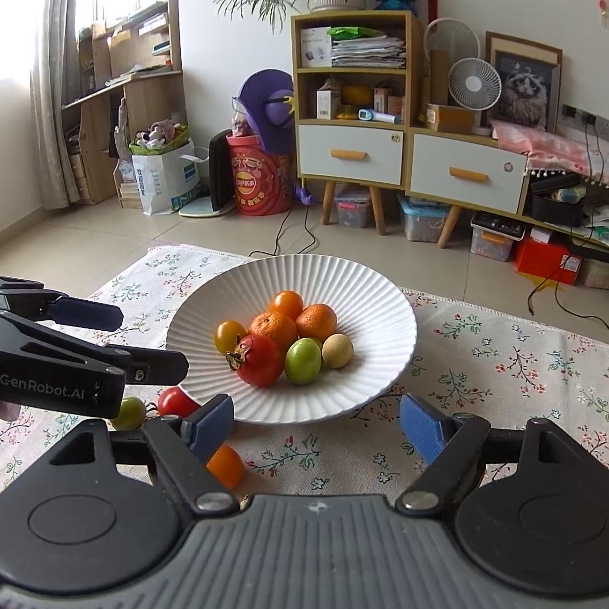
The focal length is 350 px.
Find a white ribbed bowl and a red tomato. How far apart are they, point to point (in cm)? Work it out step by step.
White ribbed bowl: at (375, 314), depth: about 31.0 cm
Red tomato: at (255, 358), depth: about 24.6 cm
Gap in the image plane: about 10.1 cm
Depth gap = 31.0 - 24.6 = 6.4 cm
Straight-line distance = sqrt(gap in the image plane^2 + depth gap^2) = sqrt(10.1^2 + 6.4^2) = 12.0 cm
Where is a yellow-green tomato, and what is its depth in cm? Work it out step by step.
Pixel: (305, 356)
Opposite edges: (303, 338), (303, 384)
Apparent size = 384 - 338 = 46 px
Real size: about 3.4 cm
Depth = focal length * real size / apparent size = 350 * 3.4 / 46 = 25.9 cm
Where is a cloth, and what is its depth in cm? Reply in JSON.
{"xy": [505, 368], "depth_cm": 29.2}
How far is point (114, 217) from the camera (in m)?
1.580
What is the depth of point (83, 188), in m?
1.724
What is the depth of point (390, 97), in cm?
100.5
